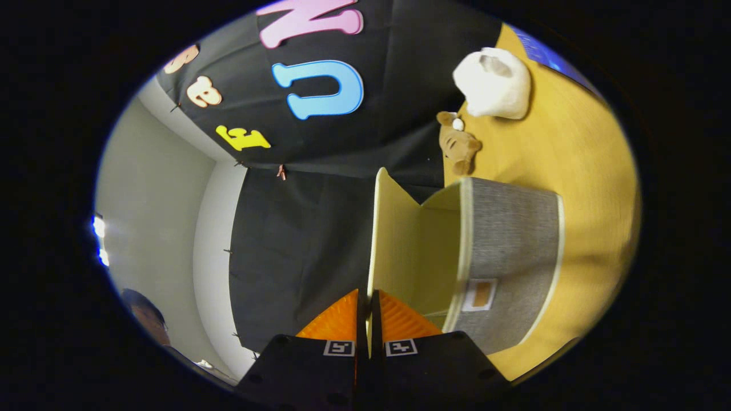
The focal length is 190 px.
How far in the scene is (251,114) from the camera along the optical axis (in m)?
0.63

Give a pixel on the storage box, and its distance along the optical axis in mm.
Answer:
(509, 257), 141 mm

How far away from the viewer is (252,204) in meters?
1.19

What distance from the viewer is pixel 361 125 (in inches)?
28.44

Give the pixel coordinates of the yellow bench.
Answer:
[577, 154]

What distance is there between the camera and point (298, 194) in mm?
1152

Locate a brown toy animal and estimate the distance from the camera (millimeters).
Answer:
(458,145), 421 millimeters

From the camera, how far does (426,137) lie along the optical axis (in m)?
0.76

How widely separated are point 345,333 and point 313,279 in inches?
41.67

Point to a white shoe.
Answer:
(494, 83)

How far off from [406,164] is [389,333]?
1009 mm

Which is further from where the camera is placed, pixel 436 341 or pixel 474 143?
pixel 474 143

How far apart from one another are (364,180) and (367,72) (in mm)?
742

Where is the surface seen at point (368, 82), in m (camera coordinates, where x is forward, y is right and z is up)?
(0.469, -0.007, 0.489)

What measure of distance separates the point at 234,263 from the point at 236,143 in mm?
982

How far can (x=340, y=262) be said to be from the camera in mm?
1021

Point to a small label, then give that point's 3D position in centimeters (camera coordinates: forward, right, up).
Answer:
(480, 294), at (13.7, 10.2, -8.7)

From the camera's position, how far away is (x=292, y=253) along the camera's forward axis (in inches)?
41.91

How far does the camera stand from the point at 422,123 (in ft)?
2.17

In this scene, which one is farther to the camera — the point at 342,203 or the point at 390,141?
the point at 342,203

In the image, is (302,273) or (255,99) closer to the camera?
(255,99)

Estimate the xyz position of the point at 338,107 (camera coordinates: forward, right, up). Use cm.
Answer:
(61.2, -12.3, 46.9)
